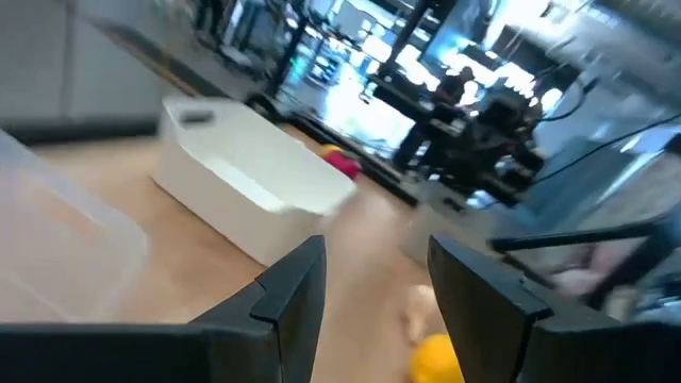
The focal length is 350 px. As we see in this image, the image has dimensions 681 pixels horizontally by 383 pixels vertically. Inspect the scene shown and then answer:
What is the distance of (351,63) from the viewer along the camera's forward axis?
3826 millimetres

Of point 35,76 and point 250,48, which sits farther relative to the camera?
point 250,48

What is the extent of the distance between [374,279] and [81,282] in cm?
29.0

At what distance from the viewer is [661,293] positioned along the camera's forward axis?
0.610 meters

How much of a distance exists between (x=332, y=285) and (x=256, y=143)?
0.678 feet

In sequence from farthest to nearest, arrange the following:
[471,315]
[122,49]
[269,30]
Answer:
[269,30]
[122,49]
[471,315]

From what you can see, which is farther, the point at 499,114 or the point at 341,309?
the point at 499,114

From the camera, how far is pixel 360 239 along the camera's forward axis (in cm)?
48.6

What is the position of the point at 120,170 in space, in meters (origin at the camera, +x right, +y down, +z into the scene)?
(-0.224, -0.024, 0.343)

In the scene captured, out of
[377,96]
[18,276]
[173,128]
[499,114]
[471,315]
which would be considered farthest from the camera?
[377,96]

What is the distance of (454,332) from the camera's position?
3.36 inches

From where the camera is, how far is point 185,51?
3.691 m

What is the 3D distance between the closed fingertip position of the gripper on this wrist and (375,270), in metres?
0.339

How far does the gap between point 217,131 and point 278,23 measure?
4.132 meters

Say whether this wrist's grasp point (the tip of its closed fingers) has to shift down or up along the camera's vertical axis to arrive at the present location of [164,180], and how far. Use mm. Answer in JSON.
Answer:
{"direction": "up", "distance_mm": 34}

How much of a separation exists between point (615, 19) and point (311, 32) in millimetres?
2808

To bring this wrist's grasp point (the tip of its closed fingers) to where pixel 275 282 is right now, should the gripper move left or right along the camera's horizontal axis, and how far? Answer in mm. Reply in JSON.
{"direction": "left", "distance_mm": 25}

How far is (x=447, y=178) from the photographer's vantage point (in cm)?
69.4

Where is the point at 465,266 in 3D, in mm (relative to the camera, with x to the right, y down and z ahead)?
(28, 17, 80)

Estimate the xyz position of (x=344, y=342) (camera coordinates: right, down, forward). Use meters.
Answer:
(0.001, 0.133, 0.310)

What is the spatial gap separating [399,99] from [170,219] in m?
1.112

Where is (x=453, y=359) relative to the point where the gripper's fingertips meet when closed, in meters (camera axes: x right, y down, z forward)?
(0.085, 0.123, 0.187)

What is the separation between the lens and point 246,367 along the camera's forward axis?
0.049m

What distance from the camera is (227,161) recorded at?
460 mm

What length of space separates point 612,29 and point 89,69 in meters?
3.439

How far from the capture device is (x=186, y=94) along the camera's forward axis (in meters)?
2.775

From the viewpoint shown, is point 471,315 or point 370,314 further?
point 370,314
